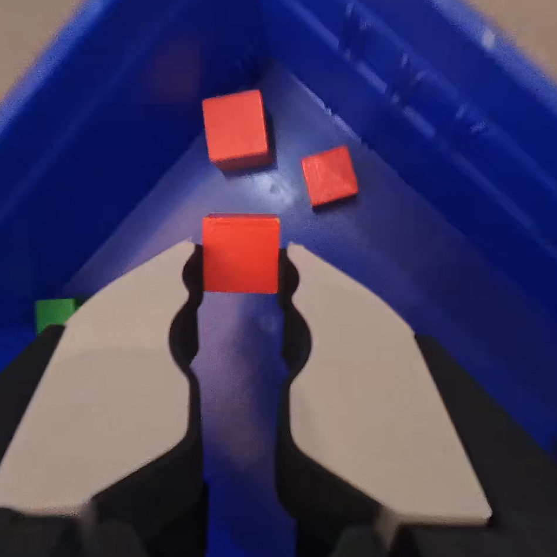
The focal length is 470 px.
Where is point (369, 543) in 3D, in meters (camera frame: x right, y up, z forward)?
(0.011, -0.033, 0.060)

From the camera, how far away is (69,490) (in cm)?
6.2

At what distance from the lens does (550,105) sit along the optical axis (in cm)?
12.2

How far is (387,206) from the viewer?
0.223m

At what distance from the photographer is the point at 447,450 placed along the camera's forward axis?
0.074 metres

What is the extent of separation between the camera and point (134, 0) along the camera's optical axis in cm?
13.5

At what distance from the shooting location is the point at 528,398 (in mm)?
223

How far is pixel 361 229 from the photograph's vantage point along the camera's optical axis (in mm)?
225

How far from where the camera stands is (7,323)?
0.215m

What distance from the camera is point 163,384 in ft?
0.260
